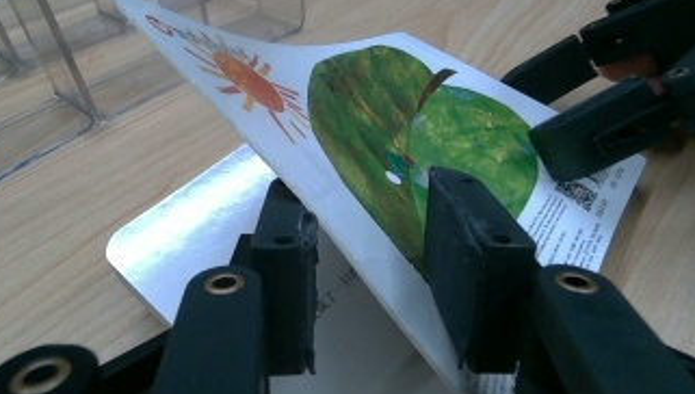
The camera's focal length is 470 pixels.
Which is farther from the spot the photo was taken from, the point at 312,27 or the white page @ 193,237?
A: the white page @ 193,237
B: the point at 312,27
B
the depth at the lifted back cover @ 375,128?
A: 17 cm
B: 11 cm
A
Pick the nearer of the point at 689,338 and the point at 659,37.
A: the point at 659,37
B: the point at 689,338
B
